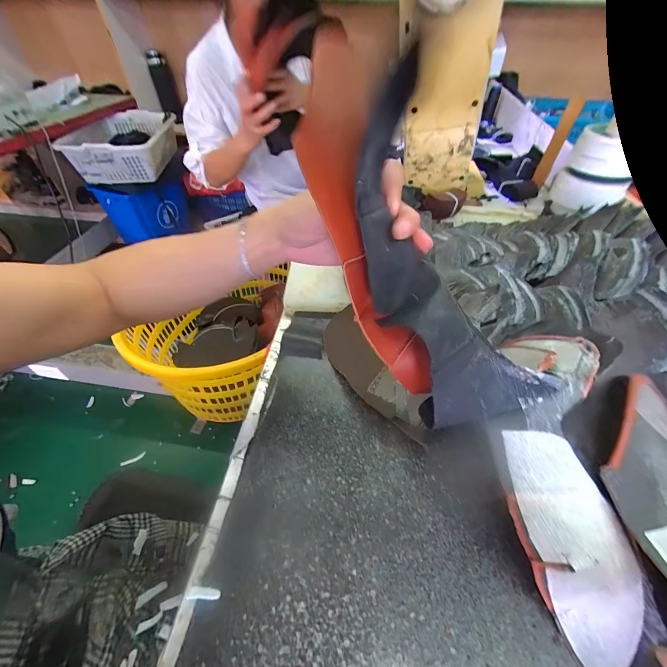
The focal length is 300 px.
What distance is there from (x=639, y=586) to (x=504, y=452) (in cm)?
11.6

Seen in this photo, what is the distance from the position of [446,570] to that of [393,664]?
0.066 meters

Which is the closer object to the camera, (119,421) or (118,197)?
(119,421)

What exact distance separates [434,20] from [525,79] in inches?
82.72

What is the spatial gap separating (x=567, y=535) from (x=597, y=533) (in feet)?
0.059

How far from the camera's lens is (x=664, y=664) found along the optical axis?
188 millimetres

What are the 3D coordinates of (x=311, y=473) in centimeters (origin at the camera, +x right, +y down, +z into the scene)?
(-2.0, 12.6, 26.9)

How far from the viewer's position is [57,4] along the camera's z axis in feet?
4.790

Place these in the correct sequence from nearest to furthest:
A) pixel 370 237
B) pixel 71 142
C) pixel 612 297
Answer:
pixel 370 237, pixel 612 297, pixel 71 142

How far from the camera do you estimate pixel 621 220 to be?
37.7 centimetres

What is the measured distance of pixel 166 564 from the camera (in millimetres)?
326

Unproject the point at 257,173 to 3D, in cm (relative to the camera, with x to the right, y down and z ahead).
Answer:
(-26.8, -56.4, 105.7)

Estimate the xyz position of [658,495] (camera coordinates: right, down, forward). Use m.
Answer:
(0.215, 0.107, 0.198)

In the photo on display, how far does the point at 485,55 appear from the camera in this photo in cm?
49.8

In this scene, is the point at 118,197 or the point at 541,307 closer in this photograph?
the point at 541,307

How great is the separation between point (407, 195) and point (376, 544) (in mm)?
630

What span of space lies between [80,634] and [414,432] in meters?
0.341

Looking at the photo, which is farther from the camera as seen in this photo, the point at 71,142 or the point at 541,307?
the point at 71,142

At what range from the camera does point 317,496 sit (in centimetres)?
25.6

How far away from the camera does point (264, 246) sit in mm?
274

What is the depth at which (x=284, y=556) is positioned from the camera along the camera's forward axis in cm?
22.9

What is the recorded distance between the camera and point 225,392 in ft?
2.356

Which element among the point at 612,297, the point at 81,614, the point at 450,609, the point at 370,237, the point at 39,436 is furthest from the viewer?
the point at 39,436
